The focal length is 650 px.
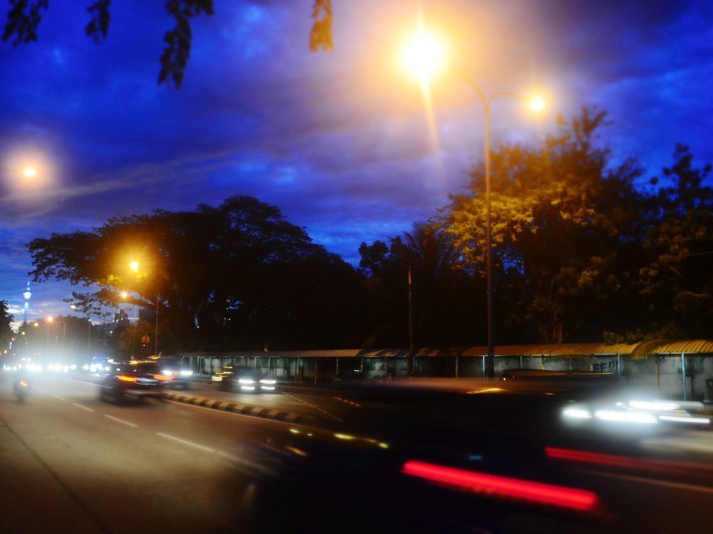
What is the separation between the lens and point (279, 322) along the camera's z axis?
6082cm

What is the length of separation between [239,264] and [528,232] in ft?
109

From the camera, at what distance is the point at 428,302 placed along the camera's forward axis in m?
36.9

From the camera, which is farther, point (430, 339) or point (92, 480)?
point (430, 339)

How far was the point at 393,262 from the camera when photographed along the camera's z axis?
4090cm

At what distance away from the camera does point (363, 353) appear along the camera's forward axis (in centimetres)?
4150

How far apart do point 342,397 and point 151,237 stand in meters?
41.6

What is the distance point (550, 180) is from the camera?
15.0 metres

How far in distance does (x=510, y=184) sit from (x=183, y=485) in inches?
560

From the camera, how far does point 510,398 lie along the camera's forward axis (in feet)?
33.5

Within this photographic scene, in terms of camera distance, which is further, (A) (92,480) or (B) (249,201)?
(B) (249,201)

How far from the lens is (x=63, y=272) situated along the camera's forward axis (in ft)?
181

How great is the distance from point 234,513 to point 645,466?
24.7 feet

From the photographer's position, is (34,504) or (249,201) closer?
(34,504)

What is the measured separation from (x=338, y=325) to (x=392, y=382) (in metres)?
46.9

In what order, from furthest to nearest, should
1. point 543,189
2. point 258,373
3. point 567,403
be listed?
point 258,373, point 543,189, point 567,403

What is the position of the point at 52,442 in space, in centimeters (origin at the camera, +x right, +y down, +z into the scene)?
(-606, 350, 1281)

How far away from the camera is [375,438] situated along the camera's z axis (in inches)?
573

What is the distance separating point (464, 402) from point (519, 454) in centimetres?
172

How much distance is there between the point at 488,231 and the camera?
23.6 metres

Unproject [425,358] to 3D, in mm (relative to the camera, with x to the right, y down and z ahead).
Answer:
(3972, 5269, 37567)

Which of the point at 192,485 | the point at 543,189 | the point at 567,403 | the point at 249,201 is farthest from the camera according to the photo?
the point at 249,201

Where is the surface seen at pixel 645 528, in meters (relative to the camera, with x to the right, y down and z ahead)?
(2.91, 2.64, 6.66)
